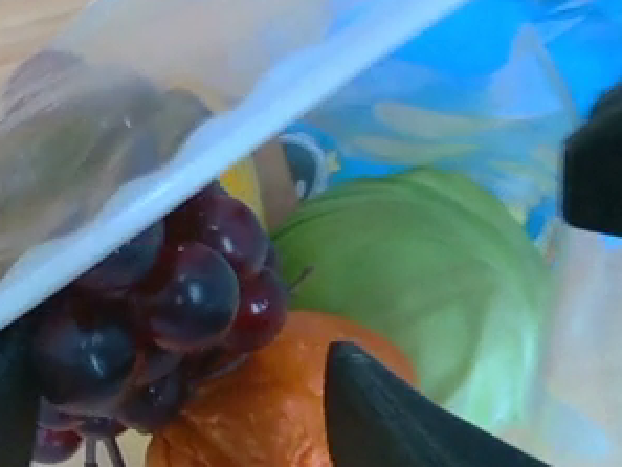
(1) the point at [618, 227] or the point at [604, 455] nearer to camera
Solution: The point at [618, 227].
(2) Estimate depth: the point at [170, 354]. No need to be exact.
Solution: Approx. 5 inches.
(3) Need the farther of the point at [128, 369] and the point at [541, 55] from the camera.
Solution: The point at [541, 55].
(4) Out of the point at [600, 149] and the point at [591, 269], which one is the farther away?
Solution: The point at [591, 269].
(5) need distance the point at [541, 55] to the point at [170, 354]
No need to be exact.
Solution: Approx. 10 inches.
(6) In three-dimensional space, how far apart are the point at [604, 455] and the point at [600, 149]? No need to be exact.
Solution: Approx. 10 inches.
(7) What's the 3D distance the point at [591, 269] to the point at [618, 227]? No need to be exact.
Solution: Approx. 10 inches.
